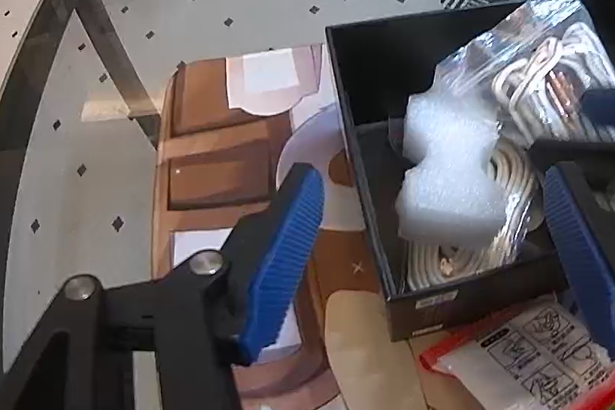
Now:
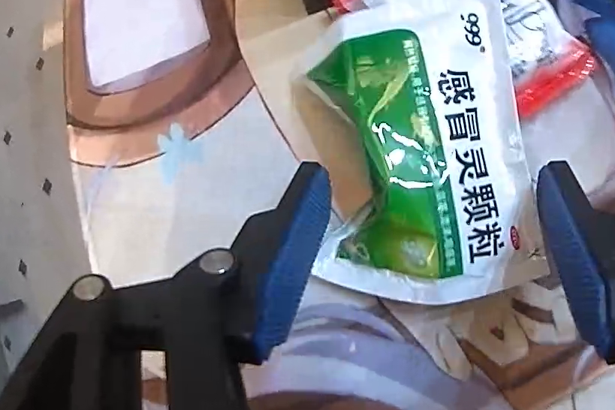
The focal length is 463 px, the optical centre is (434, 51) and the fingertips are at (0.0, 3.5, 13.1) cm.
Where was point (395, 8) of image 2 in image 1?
[475, 384]
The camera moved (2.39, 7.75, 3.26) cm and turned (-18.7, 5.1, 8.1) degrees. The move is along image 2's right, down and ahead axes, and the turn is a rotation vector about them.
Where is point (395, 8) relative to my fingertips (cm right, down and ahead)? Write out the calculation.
In image 1: (475, 384)
Lens distortion: too large to triangulate
Depth by eye ≈ 13.0 cm
Right of the camera = (x - centre x) × depth / focal length = (395 - 434) × 13.0 / 463 = -1.1 cm
Down from the camera = (y - centre y) × depth / focal length = (8 - 51) × 13.0 / 463 = -1.2 cm
Offset = (right, down, depth) - fingertips = (-1.1, -1.2, 13.0) - (0.0, 3.5, 13.1) = (-1.1, -4.7, -0.1) cm
Between the fingers? no
